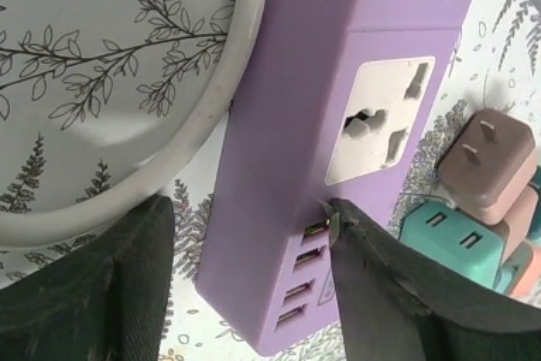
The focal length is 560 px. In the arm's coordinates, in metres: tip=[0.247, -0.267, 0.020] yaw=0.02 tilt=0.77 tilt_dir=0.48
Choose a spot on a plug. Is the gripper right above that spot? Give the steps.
Plug: pixel (488, 166)
Spot straight below the gripper: (246, 205)
Offset right in the picture ~ 0.136 m
Offset up in the picture ~ -0.047 m (measured parallel to the ground, though from here the point appears above the landing spot)
Picture right, in the arm's axes = (cos(yaw), sin(yaw)) = (cos(0.02), sin(0.02)) = (1.000, 0.020)
Picture up, in the arm's axes = (-sin(yaw), cos(yaw)) = (-0.020, 1.000)
Move = offset right * picture right + offset up * picture up = 0.136 * (1.000, 0.020) + (-0.047) * (-0.020, 1.000) = (0.137, -0.044) m
Goal = tip + move = (0.247, -0.267) + (0.137, -0.044) = (0.384, -0.311) m
Length of the move = sqrt(0.137**2 + (-0.044)**2) = 0.144 m
Lined up (within 0.02 m)? 0.144 >= 0.02, so no
